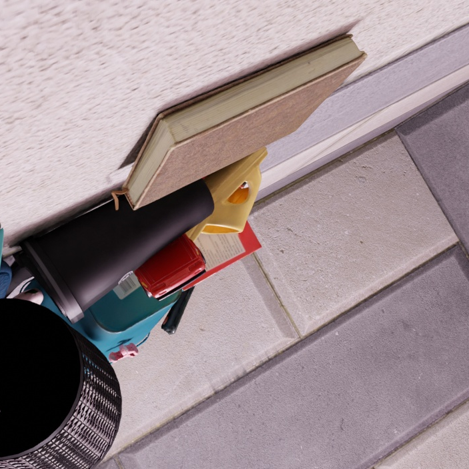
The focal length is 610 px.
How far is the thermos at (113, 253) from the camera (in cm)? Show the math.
Opposite edges: (52, 299), (202, 179)
True span parallel to the image plane: about 21.6 cm
Span in the image = sqrt((202 - 52)^2 + (299 - 179)^2) = 192 px
Distance = focal length * true span / span in the image = 610 * 21.6 / 192 = 68.6 cm
